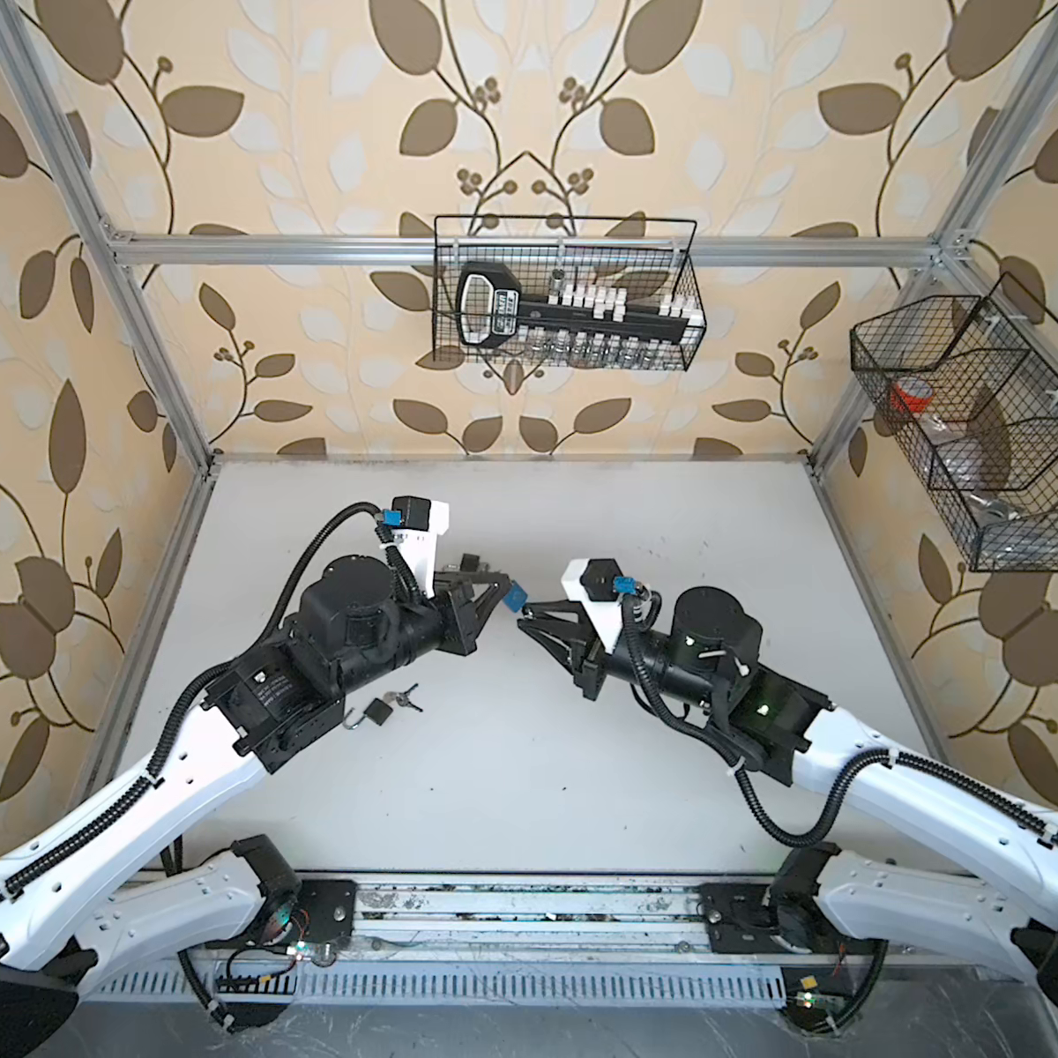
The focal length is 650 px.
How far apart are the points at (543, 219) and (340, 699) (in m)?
0.732
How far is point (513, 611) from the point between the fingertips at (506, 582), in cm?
3.2
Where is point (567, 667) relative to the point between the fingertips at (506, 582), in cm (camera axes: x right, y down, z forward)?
6.2, 8.7, 0.1
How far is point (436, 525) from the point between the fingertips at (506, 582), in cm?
10.8
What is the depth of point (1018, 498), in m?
0.764
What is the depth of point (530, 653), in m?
0.680
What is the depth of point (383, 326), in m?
1.046
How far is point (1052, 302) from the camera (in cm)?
78.1
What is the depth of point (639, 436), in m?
1.223
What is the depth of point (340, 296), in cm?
101.0
